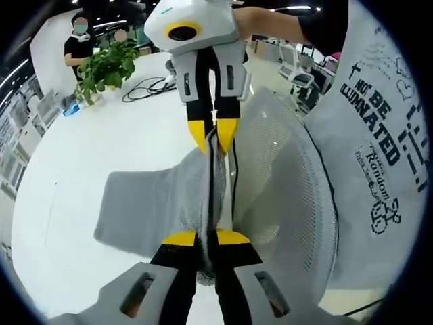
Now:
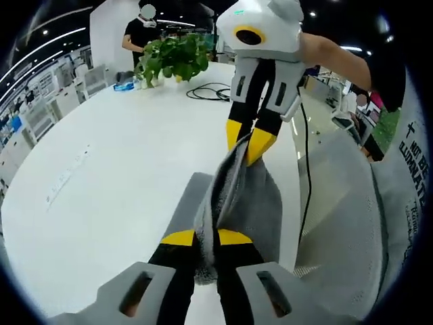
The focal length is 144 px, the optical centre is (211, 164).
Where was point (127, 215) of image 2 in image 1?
[93, 221]
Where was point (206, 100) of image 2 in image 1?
[140, 100]
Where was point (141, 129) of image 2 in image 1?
[89, 148]
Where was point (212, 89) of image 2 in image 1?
[143, 87]
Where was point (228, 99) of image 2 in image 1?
[158, 92]
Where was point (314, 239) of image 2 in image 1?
[249, 205]
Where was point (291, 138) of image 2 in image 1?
hidden
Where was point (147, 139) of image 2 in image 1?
[94, 155]
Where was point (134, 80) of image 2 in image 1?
[77, 102]
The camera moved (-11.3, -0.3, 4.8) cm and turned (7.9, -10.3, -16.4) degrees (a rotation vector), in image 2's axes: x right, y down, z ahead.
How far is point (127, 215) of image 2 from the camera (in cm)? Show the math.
Match in image 1: (93, 221)
Lens distortion: too large to triangulate
Depth by eye ≈ 22.3 cm
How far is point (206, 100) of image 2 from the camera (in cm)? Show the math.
Match in image 1: (140, 100)
Lens distortion: too large to triangulate
Depth by eye ≈ 55.6 cm
